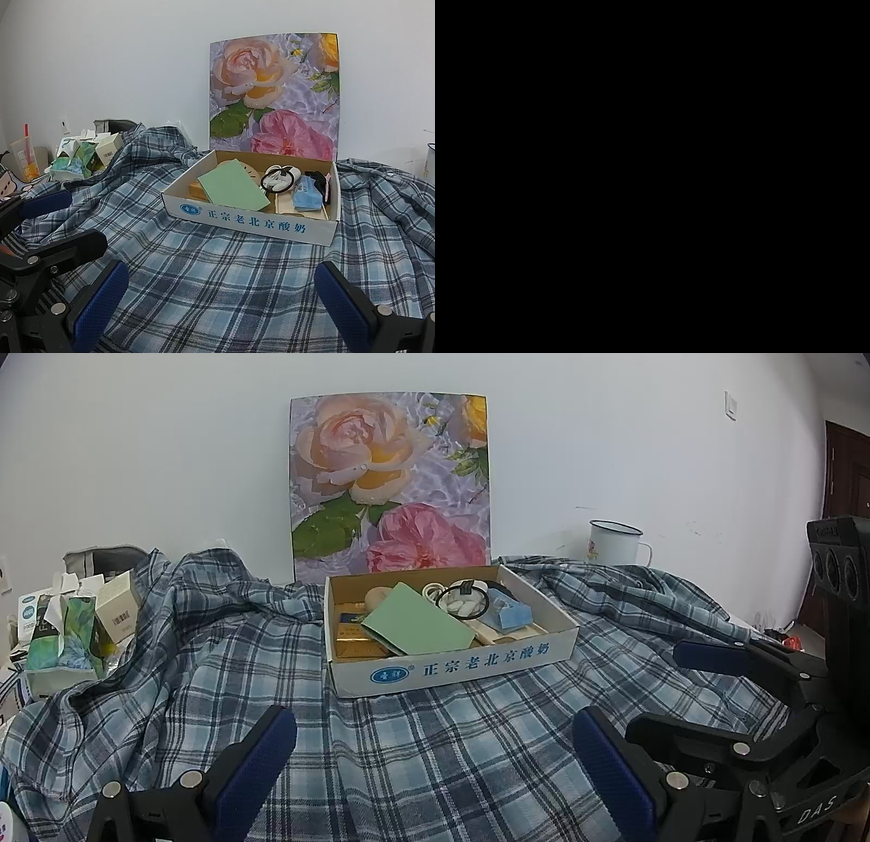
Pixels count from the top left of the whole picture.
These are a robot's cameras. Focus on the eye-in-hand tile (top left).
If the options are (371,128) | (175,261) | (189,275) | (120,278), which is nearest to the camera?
(120,278)

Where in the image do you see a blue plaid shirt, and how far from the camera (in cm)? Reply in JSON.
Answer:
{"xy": [257, 281], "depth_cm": 20.1}

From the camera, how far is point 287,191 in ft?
1.108

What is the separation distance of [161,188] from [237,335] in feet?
1.006

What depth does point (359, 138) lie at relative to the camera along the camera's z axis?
421 mm

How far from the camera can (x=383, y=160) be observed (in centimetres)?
41.0

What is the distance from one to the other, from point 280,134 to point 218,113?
0.154 metres

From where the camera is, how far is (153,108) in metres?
0.626

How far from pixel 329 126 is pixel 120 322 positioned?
450mm

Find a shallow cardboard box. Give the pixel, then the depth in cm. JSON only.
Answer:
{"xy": [250, 224], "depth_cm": 26.2}

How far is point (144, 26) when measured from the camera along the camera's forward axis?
531mm

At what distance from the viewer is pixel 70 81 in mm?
762

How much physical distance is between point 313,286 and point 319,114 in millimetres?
328

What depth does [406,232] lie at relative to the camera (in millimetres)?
211

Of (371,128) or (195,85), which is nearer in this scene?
(371,128)

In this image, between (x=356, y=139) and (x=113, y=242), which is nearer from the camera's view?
(x=113, y=242)

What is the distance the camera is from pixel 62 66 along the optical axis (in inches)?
29.67

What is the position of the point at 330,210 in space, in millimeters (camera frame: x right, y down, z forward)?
(159, 45, 280)

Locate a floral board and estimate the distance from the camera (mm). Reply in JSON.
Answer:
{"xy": [274, 95], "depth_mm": 429}

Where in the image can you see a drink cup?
(25, 159)

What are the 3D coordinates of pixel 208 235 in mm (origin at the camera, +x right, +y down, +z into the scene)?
(-11, 76, 278)
